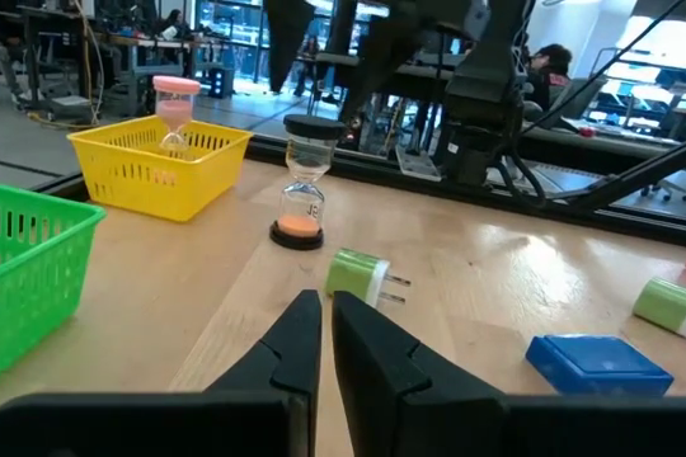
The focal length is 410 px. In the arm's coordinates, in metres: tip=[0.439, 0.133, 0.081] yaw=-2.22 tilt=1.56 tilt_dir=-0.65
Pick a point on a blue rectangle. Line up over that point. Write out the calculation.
Blue rectangle: pixel (595, 362)
Spot straight below the gripper: below the image
Error right in the image ≈ 0.161 m
Error up in the image ≈ 0.082 m
Image right, in the arm's axes = (cos(yaw), sin(yaw)) = (cos(-2.22), sin(-2.22)) = (-0.605, -0.797)
Image up, in the arm's axes = (-sin(yaw), cos(yaw)) = (0.797, -0.605)
Move = error right × image right + error up × image up = 0.161 × (-0.605, -0.797) + 0.082 × (0.797, -0.605) = (-0.032, -0.178) m
Goal = tip + move = (0.439, 0.133) + (-0.032, -0.178) = (0.407, -0.045) m
Distance to move = √((-0.032)² + (-0.178)²) = 0.181 m
Lined up already (within 0.02 m)? 0.181 ≥ 0.02, so no
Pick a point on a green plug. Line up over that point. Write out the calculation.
Green plug: pixel (357, 274)
Spot straight below the gripper: below the image
Error right in the image ≈ 0.039 m
Error up in the image ≈ 0.132 m
Image right, in the arm's axes = (cos(yaw), sin(yaw)) = (cos(-2.22), sin(-2.22)) = (-0.605, -0.797)
Image up, in the arm's axes = (-sin(yaw), cos(yaw)) = (0.797, -0.605)
Move = error right × image right + error up × image up = 0.039 × (-0.605, -0.797) + 0.132 × (0.797, -0.605) = (0.082, -0.111) m
Goal = tip + move = (0.439, 0.133) + (0.082, -0.111) = (0.521, 0.022) m
Distance to move = √(0.082² + (-0.111)²) = 0.138 m
Lined up already (within 0.02 m)? 0.138 ≥ 0.02, so no
